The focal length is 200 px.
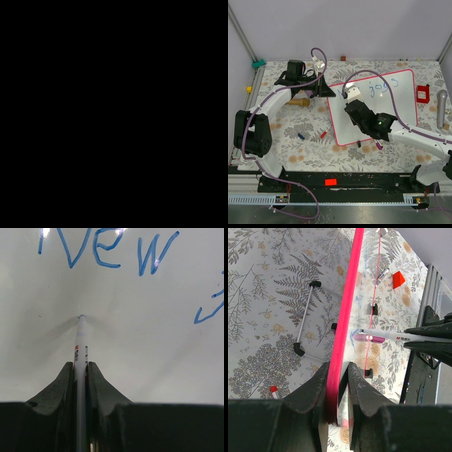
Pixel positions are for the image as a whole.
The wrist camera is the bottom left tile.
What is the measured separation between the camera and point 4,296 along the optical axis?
0.507 feet

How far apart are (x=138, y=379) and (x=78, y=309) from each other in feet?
0.368

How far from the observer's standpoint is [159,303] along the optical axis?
0.590 feet

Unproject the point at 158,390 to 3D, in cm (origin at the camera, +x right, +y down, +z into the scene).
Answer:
(5.5, 6.1, 25.5)

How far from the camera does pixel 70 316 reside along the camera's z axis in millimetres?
175

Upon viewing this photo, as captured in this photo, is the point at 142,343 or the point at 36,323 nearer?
the point at 36,323

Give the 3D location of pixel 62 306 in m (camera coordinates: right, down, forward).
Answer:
(-0.042, -0.029, 0.168)

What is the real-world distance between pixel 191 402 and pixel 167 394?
0.041 metres

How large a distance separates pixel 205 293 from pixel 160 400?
148 mm

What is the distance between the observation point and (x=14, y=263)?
0.463 ft

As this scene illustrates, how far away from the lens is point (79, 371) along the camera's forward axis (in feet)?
0.385

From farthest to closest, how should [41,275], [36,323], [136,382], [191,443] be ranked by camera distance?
[136,382]
[36,323]
[41,275]
[191,443]

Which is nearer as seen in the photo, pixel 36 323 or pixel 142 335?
pixel 36 323

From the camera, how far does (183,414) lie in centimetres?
3.2

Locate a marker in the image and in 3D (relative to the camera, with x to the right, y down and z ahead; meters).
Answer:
[81,335], at (-0.023, -0.003, 0.152)

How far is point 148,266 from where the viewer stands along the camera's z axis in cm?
15.8

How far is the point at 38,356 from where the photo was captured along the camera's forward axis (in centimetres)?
19.9
